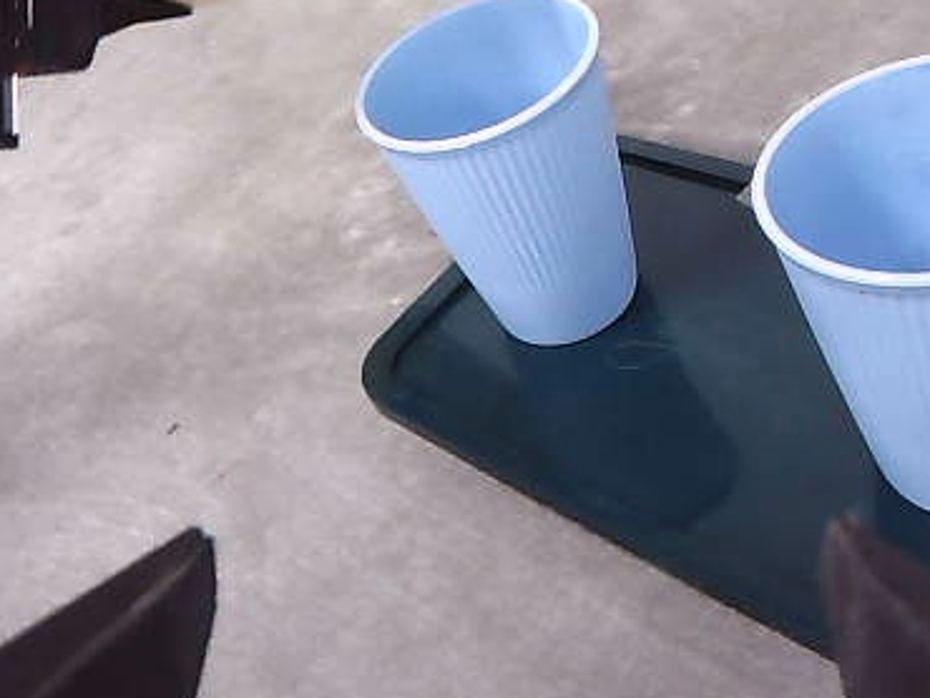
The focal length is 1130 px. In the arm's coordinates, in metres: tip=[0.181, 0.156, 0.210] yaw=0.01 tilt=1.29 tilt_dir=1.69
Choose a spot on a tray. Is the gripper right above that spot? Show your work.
Tray: at (700, 448)
Spot straight below the gripper: below the image
Error right in the image ≈ -0.005 m
Error up in the image ≈ 0.171 m
Image right, in the arm's axes = (cos(yaw), sin(yaw)) = (cos(0.01), sin(0.01)) = (1.000, 0.010)
Image up, in the arm's axes = (-sin(yaw), cos(yaw)) = (-0.010, 1.000)
Move = error right × image right + error up × image up = -0.005 × (1.000, 0.010) + 0.171 × (-0.010, 1.000) = (-0.007, 0.171) m
New position = tip + move = (0.181, 0.156) + (-0.007, 0.171) = (0.174, 0.327) m
Length of the move = √((-0.007)² + 0.171²) = 0.171 m
Lined up (within 0.02 m)? 0.171 ≥ 0.02, so no
